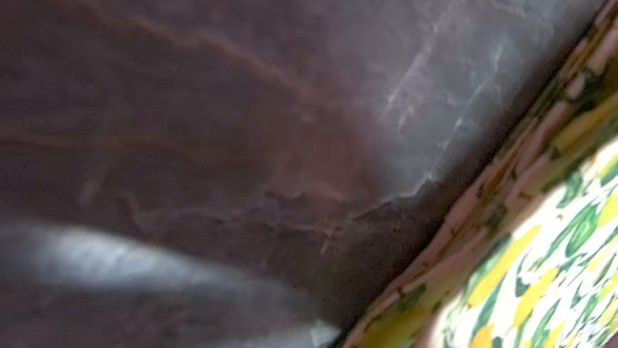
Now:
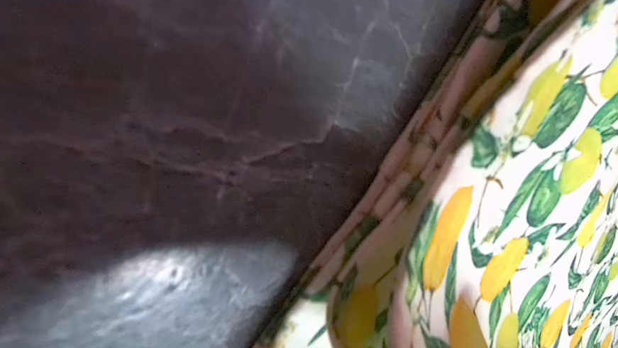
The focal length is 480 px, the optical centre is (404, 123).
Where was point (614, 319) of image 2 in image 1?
[590, 337]
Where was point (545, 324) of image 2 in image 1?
[545, 345]
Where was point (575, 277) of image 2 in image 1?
[576, 299]
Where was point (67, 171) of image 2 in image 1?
[206, 239]
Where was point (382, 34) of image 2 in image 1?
[485, 96]
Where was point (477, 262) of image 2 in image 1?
[518, 291]
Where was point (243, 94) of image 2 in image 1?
[364, 158]
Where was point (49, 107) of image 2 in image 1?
[205, 182]
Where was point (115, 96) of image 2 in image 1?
[261, 168]
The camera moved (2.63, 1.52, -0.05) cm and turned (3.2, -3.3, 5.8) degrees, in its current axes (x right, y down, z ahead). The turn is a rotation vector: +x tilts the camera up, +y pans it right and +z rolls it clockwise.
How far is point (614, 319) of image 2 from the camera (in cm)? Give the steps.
Same point in image 1: (590, 337)
Lens distortion: small, but non-square pixels can throw off triangulation
Estimated depth ≈ 30.1 cm
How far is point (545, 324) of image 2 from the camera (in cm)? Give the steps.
Same point in image 1: (545, 345)
Lens distortion: small, but non-square pixels can throw off triangulation
Estimated depth ≈ 21.0 cm
